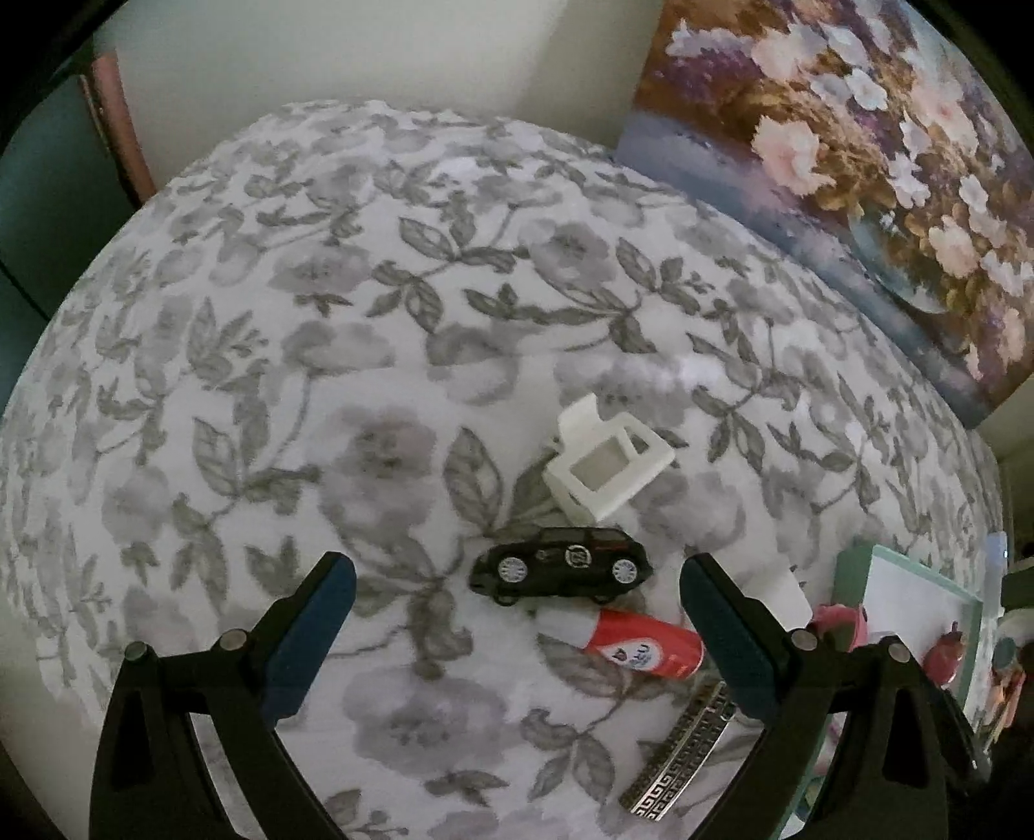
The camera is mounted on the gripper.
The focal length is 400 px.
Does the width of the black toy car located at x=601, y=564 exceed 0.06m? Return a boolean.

false

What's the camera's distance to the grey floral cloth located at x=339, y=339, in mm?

201mm

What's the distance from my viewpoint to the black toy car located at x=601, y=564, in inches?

5.7in

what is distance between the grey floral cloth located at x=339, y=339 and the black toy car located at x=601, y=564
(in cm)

17.7cm

